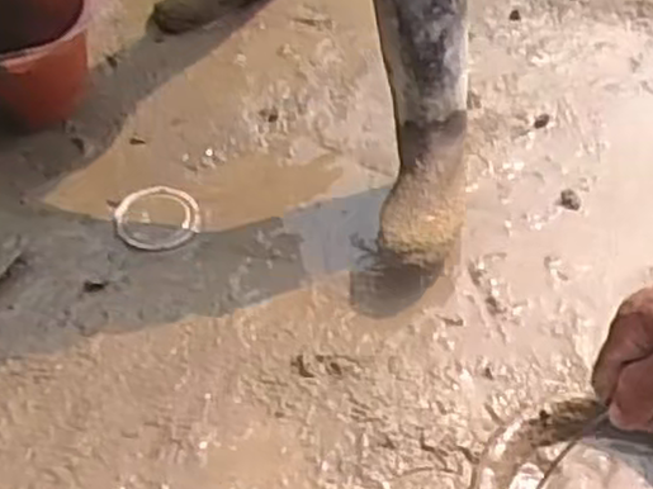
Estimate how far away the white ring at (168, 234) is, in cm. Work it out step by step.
Edges: (111, 219), (201, 219)
Real size ≈ 12.1 cm
Size in pixels = 201 - 111 = 90 px
Focal length ≈ 950 px
Distance from the camera = focal length * real size / size in pixels = 950 * 12.1 / 90 = 127.7 cm
